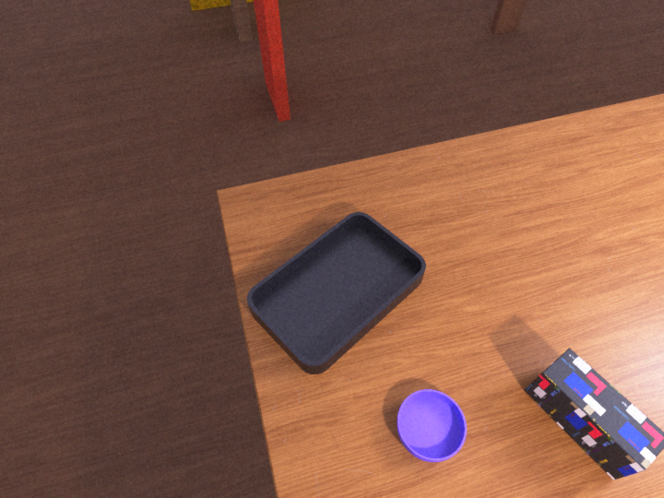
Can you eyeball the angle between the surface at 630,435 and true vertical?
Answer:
90°
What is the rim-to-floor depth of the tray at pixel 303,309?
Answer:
0.023 m
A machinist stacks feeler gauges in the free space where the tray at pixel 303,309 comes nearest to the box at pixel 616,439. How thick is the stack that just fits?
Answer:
0.168 m
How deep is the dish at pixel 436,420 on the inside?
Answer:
0.014 m
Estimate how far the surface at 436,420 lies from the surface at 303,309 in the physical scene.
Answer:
0.198 m
